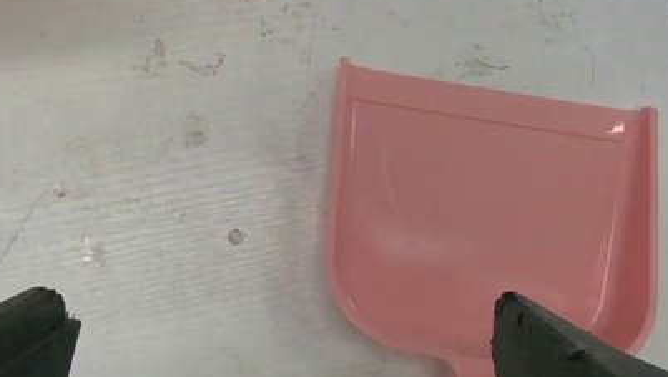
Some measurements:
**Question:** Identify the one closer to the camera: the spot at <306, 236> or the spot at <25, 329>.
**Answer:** The spot at <25, 329>.

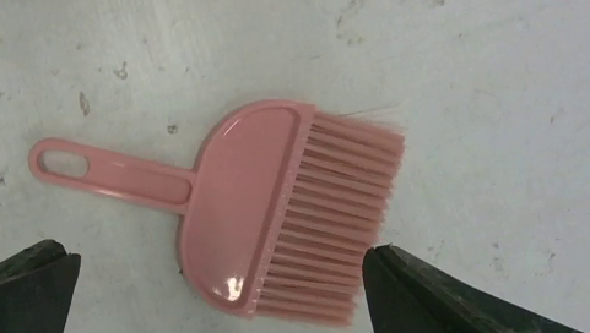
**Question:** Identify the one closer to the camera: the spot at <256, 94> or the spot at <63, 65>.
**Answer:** The spot at <63, 65>.

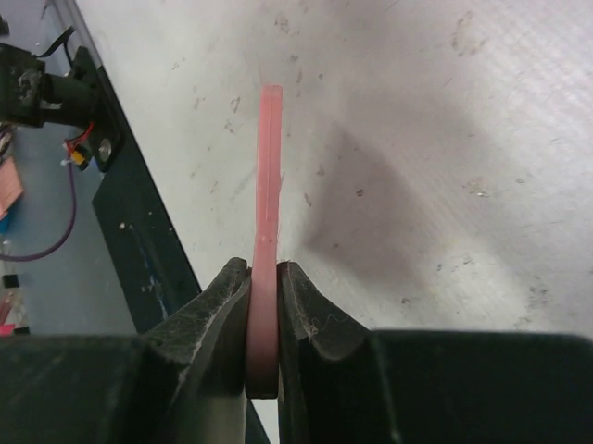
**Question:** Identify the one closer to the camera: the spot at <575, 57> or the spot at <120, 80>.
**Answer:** The spot at <575, 57>.

